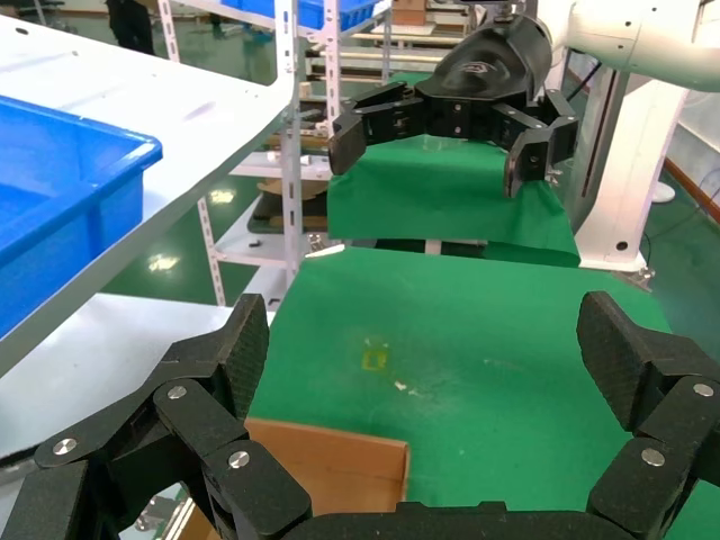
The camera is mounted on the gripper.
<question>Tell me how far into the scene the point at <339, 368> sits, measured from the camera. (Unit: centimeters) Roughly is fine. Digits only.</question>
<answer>69</answer>
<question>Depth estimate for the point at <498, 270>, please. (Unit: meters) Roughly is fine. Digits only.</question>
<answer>0.92</answer>
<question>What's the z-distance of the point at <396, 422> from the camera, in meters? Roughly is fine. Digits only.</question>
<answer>0.61</answer>
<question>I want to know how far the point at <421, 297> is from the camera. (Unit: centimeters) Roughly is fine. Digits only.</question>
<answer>84</answer>
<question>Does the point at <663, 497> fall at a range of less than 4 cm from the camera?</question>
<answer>No.</answer>
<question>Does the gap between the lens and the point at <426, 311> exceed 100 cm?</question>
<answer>No.</answer>
